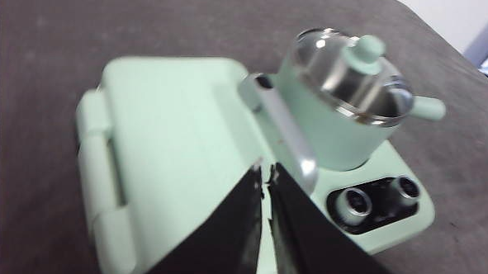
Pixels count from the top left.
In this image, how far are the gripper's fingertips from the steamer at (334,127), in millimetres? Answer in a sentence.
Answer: The distance from the fingertips to the steamer at (334,127) is 274 mm.
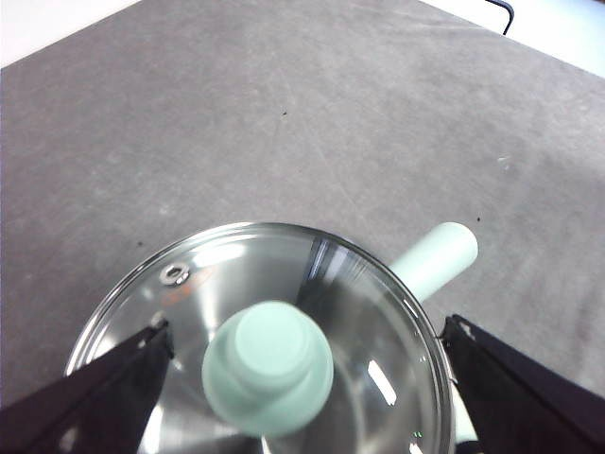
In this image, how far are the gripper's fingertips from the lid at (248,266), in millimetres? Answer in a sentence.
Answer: The distance from the fingertips to the lid at (248,266) is 100 mm.
